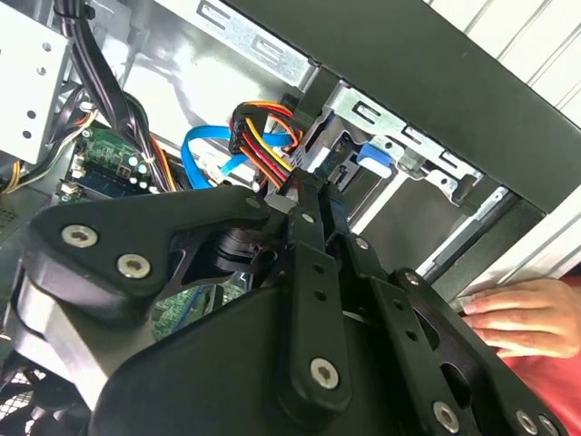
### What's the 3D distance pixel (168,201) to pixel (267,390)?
The distance is about 5 cm.

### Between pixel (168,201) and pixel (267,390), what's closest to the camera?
That would be pixel (267,390).

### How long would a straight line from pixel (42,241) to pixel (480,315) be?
Looks like 45 cm.

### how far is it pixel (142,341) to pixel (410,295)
About 8 cm apart.

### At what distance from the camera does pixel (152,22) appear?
28 cm, roughly.

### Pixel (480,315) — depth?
That's 41 cm.

